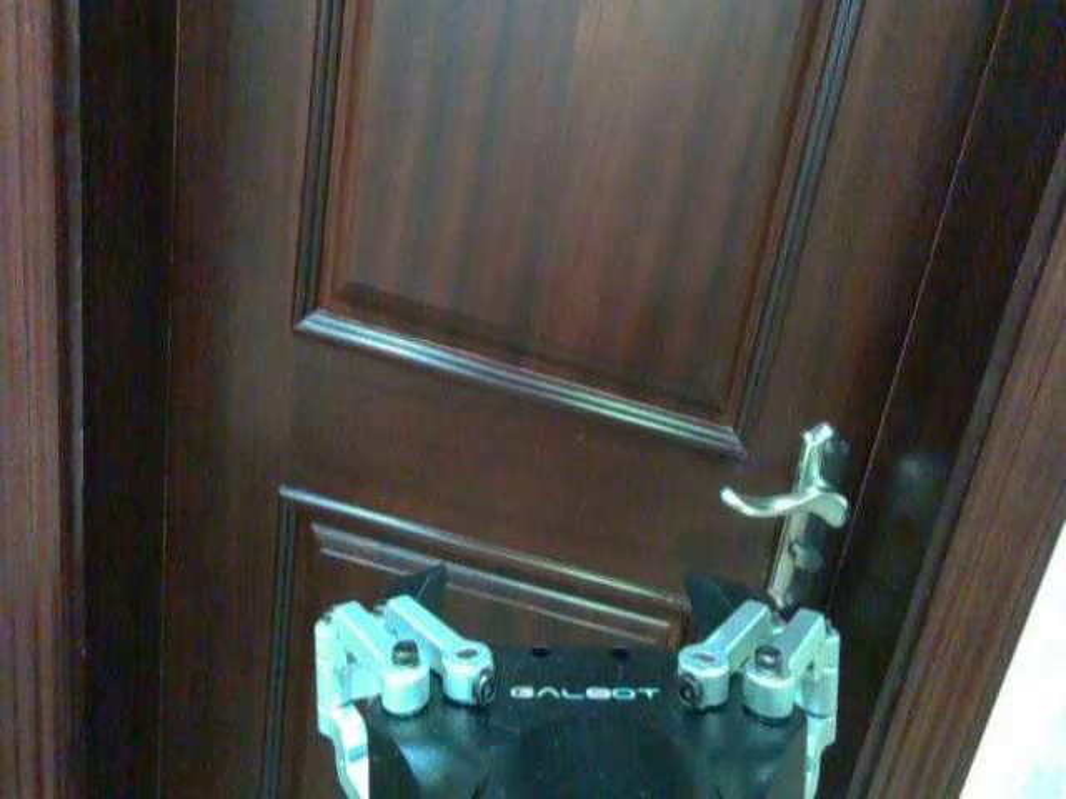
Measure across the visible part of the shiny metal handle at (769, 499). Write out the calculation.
True span ≈ 11.7 cm
Edges: (721, 494), (848, 509)
Span in pixels = √((848 - 721)² + (509 - 494)²) = 128 px
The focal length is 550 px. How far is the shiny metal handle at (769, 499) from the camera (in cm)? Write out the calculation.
Distance = focal length · true span / span in pixels = 550 · 11.7 / 128 = 50.3 cm
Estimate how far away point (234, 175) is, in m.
0.500
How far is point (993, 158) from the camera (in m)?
0.443
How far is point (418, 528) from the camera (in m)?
0.561
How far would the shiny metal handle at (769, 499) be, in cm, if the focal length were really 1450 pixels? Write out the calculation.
Distance = focal length · true span / span in pixels = 1450 · 11.7 / 128 = 132.5 cm
